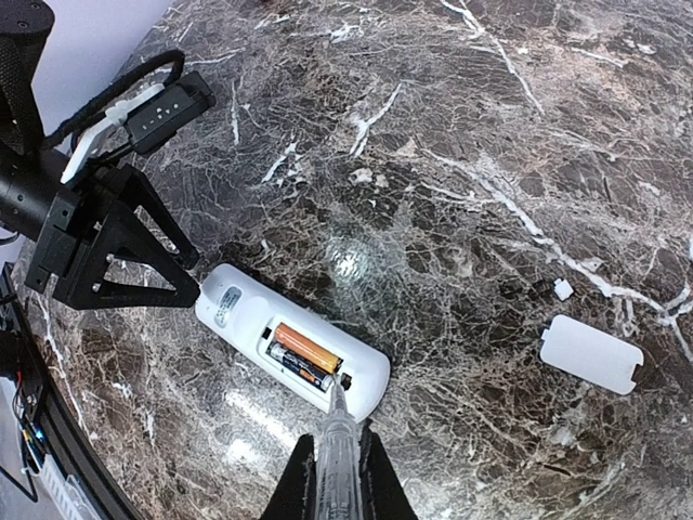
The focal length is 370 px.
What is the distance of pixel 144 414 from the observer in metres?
0.259

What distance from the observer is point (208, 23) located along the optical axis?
1.299 feet

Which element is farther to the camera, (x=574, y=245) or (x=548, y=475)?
(x=574, y=245)

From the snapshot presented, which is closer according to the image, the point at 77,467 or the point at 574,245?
the point at 574,245

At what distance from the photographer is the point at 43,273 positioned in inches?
6.09

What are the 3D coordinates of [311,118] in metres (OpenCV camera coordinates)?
(-0.020, -0.111, 0.276)

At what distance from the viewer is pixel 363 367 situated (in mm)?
191

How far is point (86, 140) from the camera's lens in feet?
0.522

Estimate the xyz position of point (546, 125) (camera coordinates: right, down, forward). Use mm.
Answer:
(137, -89, 205)

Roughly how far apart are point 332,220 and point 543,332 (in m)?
0.147

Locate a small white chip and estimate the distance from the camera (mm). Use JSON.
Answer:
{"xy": [563, 289], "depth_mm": 175}

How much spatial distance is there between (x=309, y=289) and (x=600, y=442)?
0.198m

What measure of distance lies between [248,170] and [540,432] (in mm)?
271

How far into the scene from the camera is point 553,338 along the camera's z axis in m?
0.172

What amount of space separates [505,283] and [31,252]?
1.940 feet

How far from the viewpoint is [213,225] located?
282 mm

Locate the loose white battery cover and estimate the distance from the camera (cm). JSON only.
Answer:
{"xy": [590, 354], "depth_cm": 16.2}

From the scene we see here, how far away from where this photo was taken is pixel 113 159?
197 millimetres
